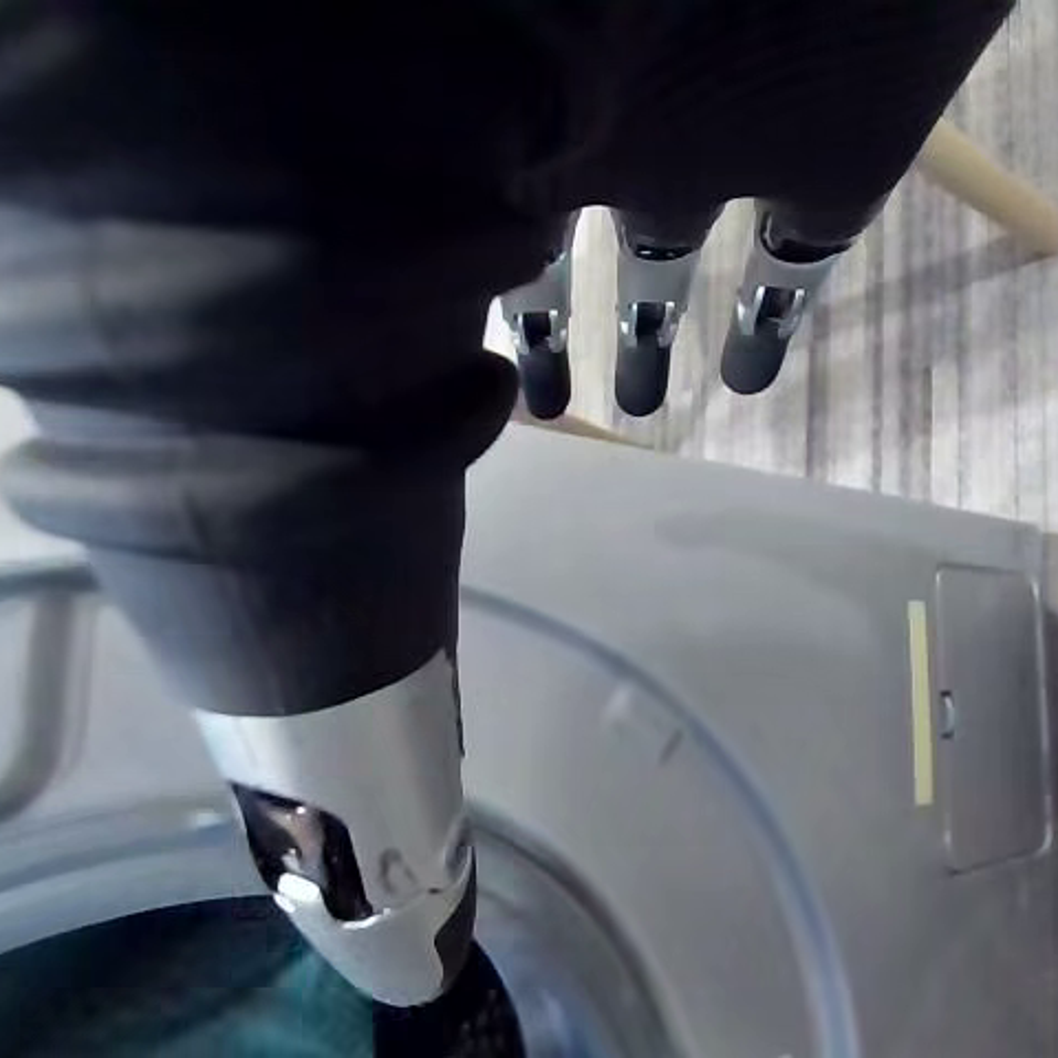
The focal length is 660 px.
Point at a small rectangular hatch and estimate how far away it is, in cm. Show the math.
Location: (988, 717)
Edge pixels: (982, 568), (994, 863)
Apparent size = √((994 − 982)² + (863 − 568)²) = 295 px
Physical size ≈ 16.1 cm
Depth = focal length × physical size ÷ apparent size = 660 × 16.1 ÷ 295 = 36.0 cm
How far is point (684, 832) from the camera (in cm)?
26.1
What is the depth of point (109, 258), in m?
0.04
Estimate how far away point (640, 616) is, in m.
0.26
